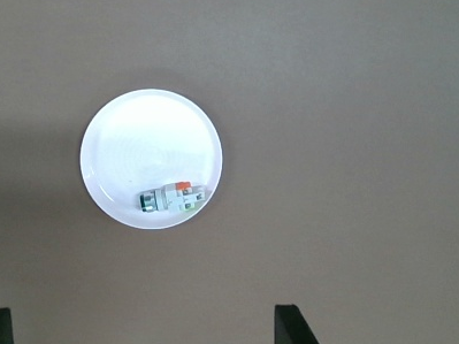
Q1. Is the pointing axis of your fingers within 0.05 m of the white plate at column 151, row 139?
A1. yes

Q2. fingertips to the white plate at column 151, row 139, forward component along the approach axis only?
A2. 43.0 cm

